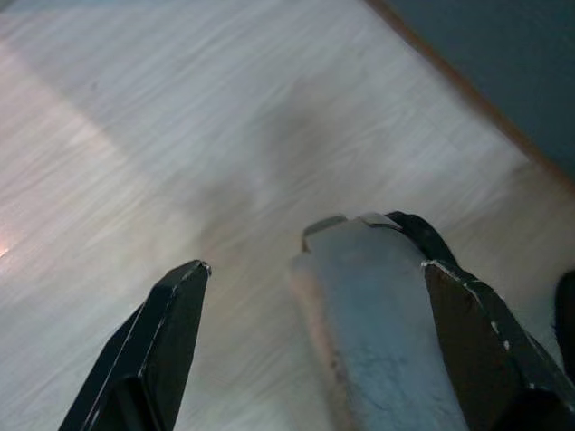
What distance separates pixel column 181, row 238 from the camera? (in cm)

About 50.3 cm

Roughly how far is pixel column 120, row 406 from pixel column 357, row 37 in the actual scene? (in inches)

About 23.5 in

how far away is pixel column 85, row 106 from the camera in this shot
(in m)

About 0.574 m

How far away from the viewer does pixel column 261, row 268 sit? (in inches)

About 19.1 in

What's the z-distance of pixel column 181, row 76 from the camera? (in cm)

About 56.9 cm

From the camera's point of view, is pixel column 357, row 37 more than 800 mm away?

No

